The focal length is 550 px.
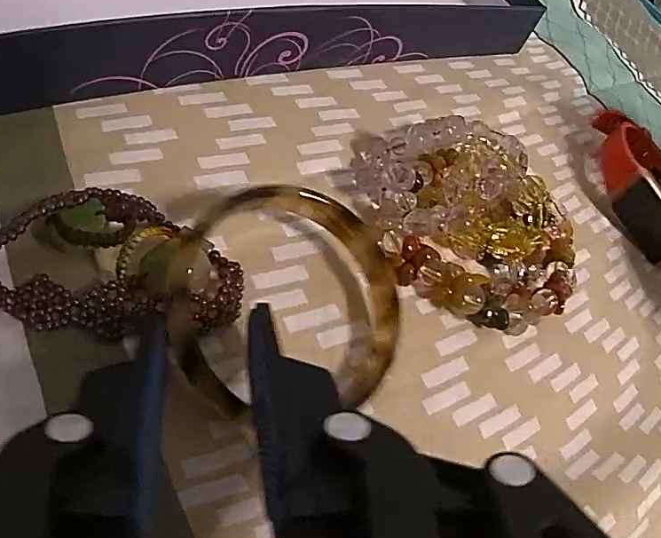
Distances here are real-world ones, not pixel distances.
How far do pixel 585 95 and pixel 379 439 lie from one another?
26.4cm

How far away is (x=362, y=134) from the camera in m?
0.189

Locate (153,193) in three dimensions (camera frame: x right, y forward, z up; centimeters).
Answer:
(-5.0, 14.7, 2.1)

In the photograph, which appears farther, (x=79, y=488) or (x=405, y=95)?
(x=405, y=95)

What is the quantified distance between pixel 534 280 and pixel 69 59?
16.3cm

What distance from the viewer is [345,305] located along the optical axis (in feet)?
0.500

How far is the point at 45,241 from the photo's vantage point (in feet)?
0.416

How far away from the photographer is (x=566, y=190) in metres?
0.220

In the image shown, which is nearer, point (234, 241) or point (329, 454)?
point (329, 454)

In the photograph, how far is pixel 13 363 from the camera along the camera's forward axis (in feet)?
0.359

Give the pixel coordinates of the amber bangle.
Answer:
(342, 261)

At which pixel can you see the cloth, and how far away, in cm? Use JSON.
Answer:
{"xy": [510, 376], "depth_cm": 16.2}

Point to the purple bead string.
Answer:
[104,288]

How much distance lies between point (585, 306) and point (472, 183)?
2.67 inches

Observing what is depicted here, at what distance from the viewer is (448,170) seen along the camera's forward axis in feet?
0.562

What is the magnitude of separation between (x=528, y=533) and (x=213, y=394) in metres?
0.081

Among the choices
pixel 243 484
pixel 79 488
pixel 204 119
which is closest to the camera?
pixel 79 488

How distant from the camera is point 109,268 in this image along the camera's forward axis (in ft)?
0.430

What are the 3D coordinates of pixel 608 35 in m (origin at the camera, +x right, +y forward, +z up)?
(0.214, 0.338, 0.157)

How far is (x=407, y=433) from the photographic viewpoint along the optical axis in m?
0.140
